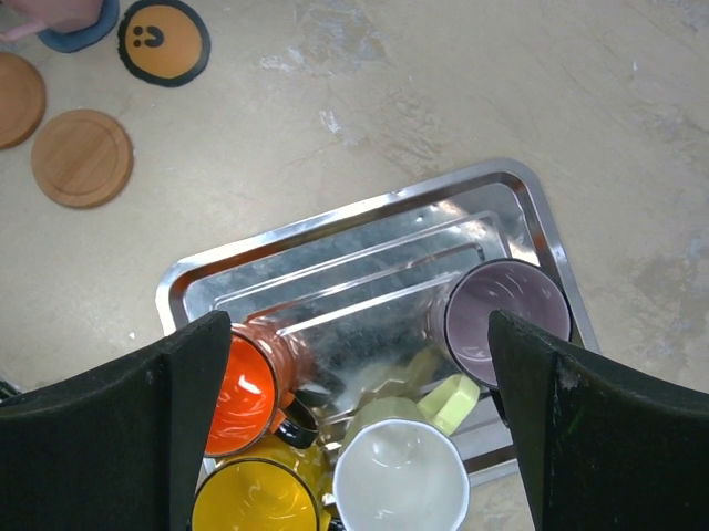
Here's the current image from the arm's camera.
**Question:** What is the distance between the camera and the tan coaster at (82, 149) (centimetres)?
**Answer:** 38.9 cm

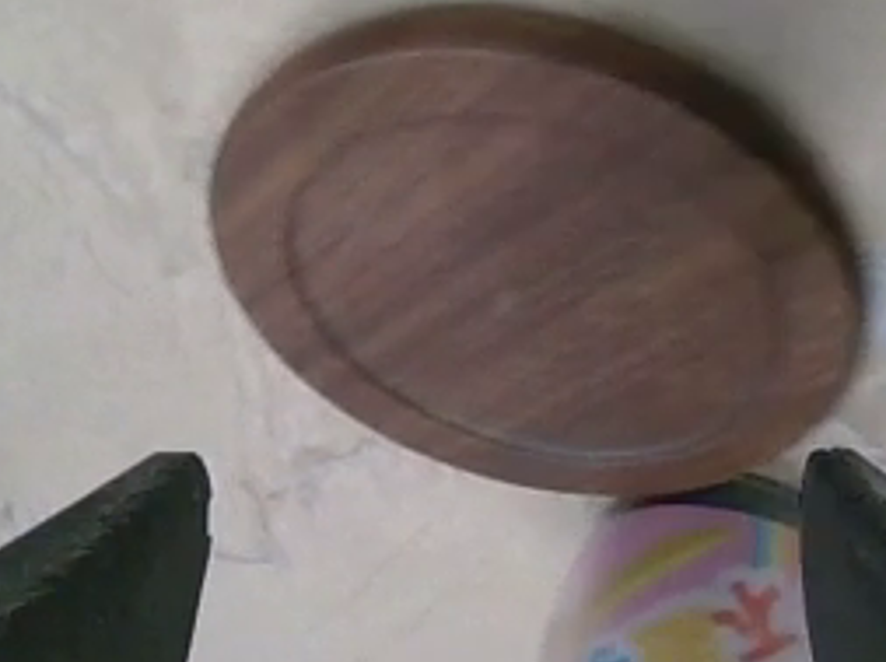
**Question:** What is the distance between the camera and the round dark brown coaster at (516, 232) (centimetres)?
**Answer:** 17.6 cm

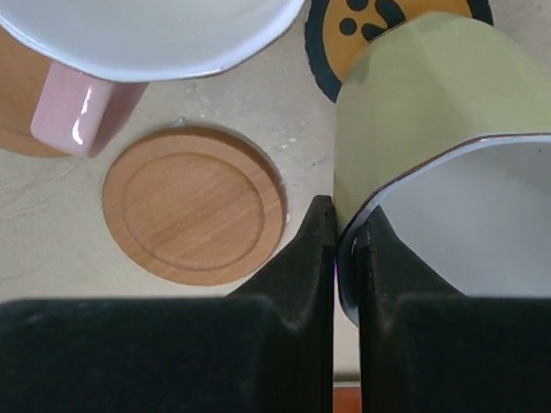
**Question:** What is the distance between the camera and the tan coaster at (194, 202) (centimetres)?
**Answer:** 24.7 cm

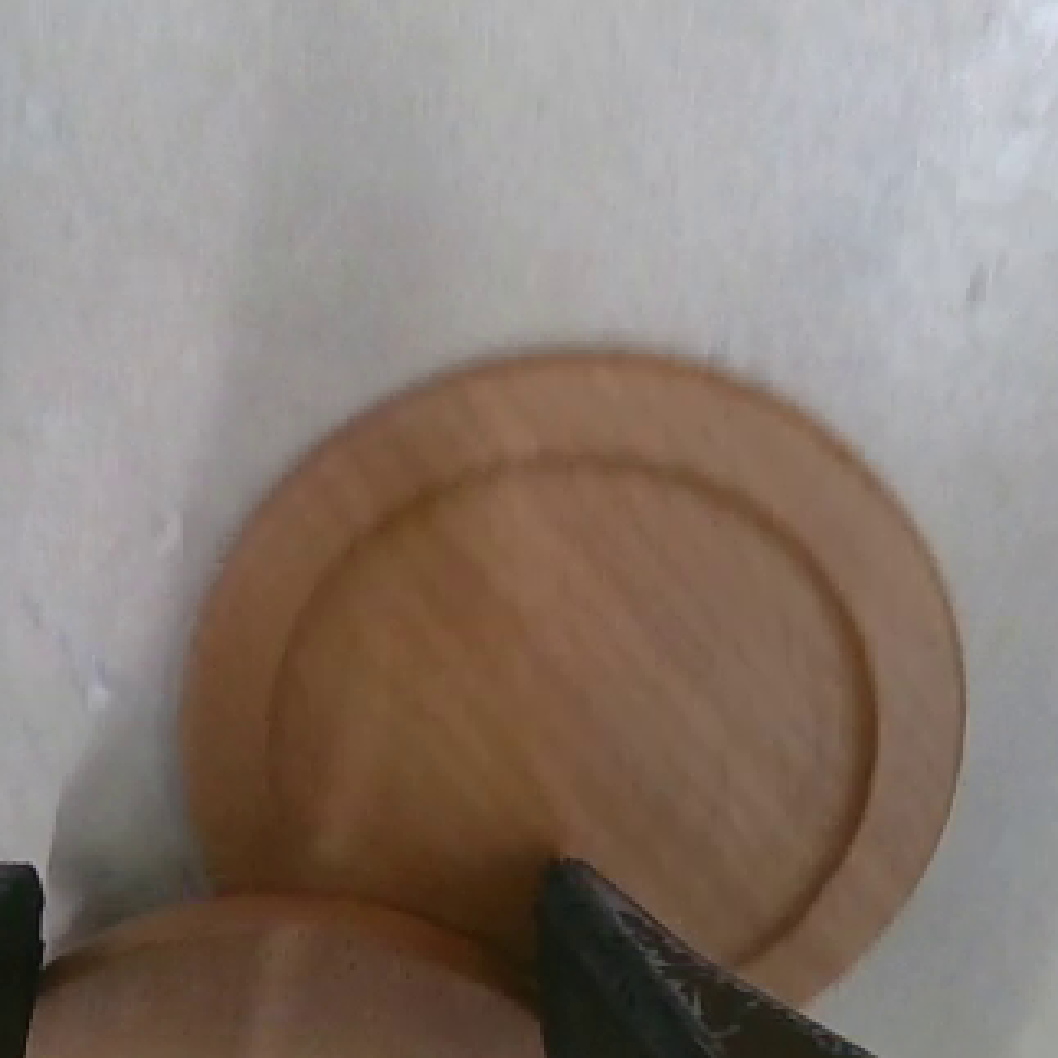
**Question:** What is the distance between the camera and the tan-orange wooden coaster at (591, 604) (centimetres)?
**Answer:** 14.5 cm

